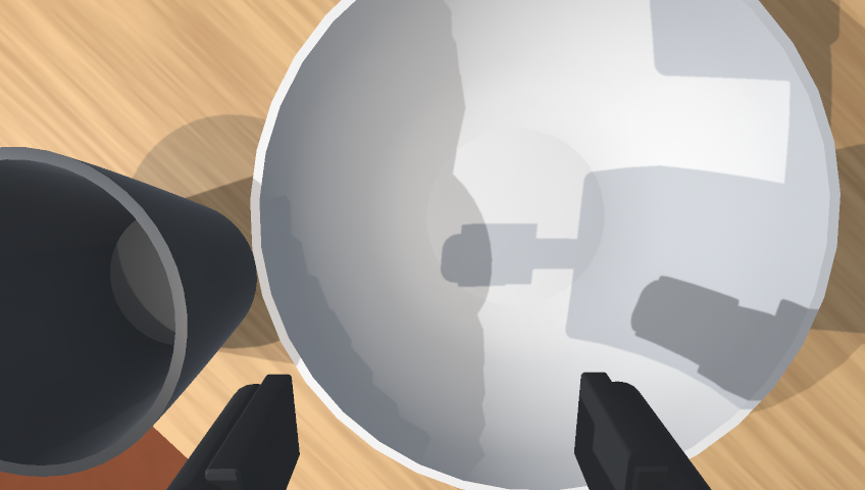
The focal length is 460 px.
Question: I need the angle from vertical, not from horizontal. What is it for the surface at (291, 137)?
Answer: 18 degrees

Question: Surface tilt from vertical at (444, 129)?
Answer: 79 degrees

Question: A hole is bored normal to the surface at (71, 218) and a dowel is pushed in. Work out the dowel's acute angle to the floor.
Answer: 11 degrees

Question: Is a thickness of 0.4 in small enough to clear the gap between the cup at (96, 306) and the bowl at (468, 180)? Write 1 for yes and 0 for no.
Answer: 1

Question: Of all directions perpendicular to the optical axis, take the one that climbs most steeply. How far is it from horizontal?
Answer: 6 degrees

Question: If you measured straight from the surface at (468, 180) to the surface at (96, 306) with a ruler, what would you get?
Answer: 6.5 in

